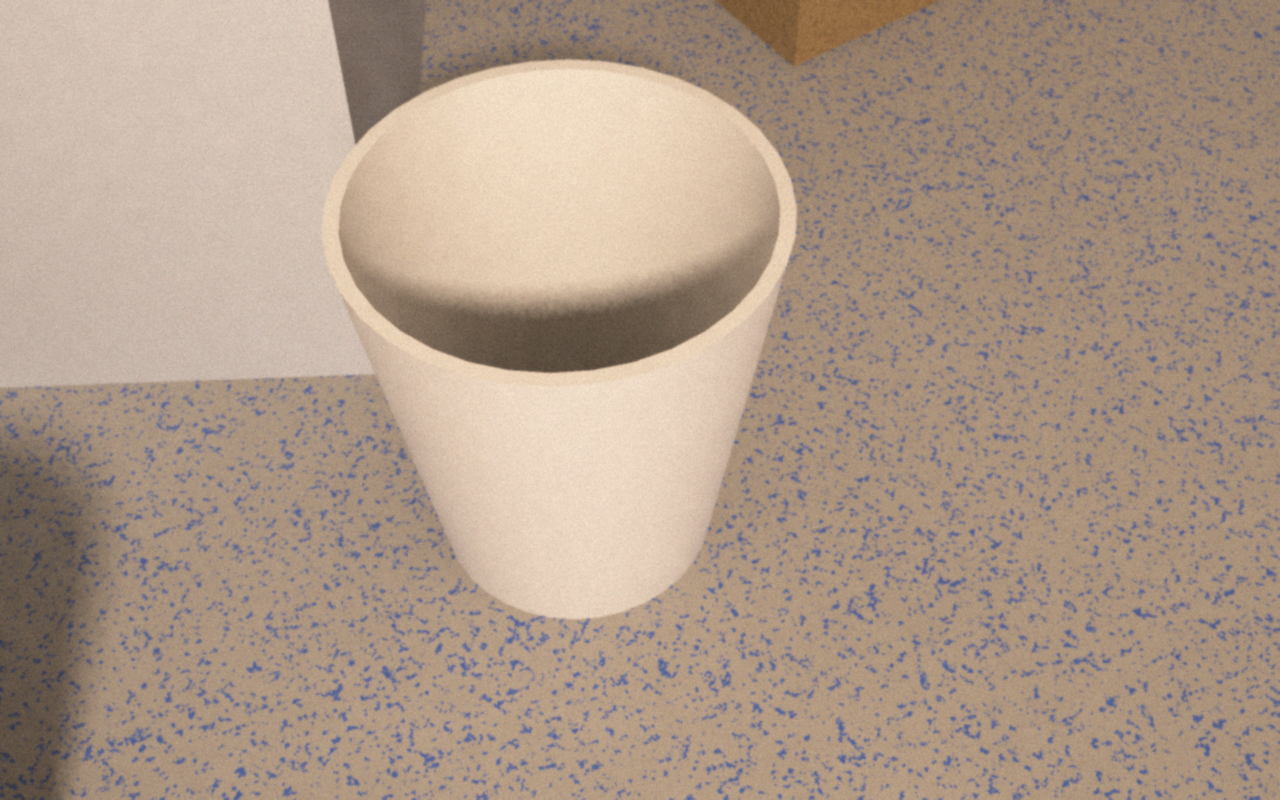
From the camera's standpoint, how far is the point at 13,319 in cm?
36.0

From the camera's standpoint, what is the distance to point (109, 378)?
14.86 inches

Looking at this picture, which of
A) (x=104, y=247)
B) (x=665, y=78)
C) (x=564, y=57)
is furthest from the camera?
(x=564, y=57)

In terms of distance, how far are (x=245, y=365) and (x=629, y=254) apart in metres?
0.104

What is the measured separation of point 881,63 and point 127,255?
227 mm

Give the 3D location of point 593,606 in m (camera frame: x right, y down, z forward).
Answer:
(-0.010, 0.044, 0.330)

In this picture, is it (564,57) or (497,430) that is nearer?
(497,430)

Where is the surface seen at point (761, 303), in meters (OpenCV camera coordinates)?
(0.021, -0.017, 0.268)

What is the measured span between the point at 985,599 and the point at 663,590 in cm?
7.0

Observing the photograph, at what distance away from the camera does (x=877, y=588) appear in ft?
1.114

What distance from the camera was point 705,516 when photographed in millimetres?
328

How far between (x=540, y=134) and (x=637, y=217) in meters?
0.028

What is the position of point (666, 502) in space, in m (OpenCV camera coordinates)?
(0.005, 0.020, 0.302)

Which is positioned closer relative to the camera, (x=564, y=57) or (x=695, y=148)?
(x=695, y=148)

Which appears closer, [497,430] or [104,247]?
[497,430]

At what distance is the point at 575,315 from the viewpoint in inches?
13.83

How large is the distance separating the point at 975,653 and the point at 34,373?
23.0 cm

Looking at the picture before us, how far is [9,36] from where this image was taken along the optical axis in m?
0.300

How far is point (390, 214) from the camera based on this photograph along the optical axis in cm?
30.6

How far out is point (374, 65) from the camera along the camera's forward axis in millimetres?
358

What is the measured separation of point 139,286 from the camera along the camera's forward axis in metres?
0.354

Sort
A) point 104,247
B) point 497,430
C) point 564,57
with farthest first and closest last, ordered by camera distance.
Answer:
point 564,57
point 104,247
point 497,430

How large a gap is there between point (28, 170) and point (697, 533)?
0.527ft
